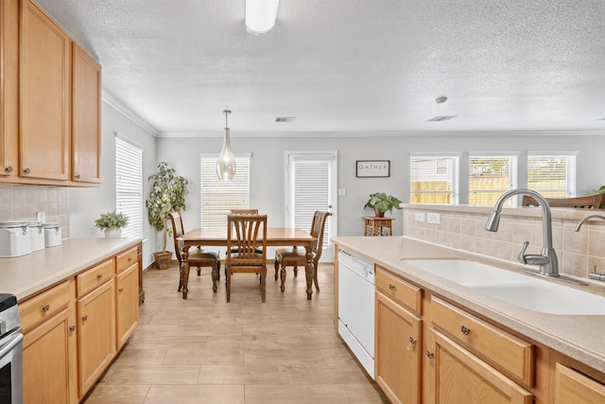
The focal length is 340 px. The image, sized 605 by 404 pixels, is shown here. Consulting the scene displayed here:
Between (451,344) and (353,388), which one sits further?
(353,388)

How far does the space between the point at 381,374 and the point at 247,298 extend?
227 cm

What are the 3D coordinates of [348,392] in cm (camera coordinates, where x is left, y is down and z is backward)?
(-28, 116, -208)

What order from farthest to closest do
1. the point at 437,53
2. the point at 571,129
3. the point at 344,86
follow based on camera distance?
the point at 571,129 > the point at 344,86 > the point at 437,53

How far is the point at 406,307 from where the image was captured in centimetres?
161

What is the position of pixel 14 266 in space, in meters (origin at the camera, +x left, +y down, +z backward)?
(1.44, 0.32, -1.70)

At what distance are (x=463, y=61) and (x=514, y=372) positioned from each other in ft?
8.59

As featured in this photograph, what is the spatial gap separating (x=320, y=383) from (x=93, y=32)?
279 centimetres

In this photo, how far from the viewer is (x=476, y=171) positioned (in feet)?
20.4

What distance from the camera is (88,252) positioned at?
7.09ft

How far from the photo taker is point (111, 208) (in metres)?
4.02

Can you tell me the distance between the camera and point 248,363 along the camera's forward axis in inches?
95.0

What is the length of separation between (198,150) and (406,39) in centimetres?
442

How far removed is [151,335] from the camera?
2889 mm

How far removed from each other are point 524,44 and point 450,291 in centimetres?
227

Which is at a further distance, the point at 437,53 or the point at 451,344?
the point at 437,53

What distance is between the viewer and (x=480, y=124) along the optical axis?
5449mm

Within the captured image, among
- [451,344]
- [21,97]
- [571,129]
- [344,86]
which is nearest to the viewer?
[451,344]

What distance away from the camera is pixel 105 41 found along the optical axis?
2434 millimetres

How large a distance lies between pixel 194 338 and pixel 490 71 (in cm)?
349

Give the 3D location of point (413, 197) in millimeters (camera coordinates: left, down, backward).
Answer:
(-2052, -87, -6270)

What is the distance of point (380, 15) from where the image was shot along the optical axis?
2.12m

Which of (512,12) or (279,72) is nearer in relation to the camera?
(512,12)
